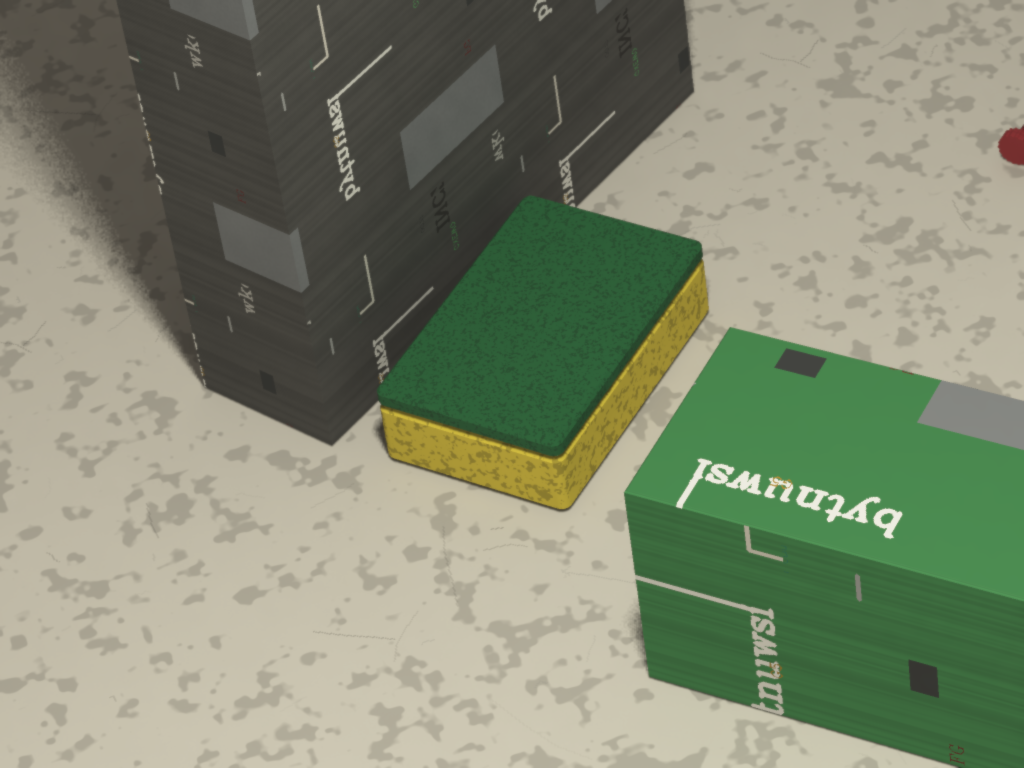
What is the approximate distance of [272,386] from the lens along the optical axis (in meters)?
1.299

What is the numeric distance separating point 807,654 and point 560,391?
0.135 metres

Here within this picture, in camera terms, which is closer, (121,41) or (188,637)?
(188,637)

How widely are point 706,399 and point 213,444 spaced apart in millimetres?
193

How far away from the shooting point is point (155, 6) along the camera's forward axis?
3.961ft

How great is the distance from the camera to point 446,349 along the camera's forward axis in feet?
4.206

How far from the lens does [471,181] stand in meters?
1.310

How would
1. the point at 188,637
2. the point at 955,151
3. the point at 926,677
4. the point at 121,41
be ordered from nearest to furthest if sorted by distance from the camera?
the point at 926,677 → the point at 188,637 → the point at 955,151 → the point at 121,41

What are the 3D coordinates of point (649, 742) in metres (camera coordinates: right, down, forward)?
(0.039, 0.102, 1.197)

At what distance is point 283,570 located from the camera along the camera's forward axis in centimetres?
126.3

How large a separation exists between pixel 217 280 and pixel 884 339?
0.683 ft

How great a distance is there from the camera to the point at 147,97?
1.240m

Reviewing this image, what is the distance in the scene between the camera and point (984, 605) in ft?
3.686

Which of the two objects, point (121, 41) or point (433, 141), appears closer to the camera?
point (433, 141)

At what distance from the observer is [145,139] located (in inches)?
55.85

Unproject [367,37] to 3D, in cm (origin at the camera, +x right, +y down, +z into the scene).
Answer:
(-4.3, -10.2, 123.5)

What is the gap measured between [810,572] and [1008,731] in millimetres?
71
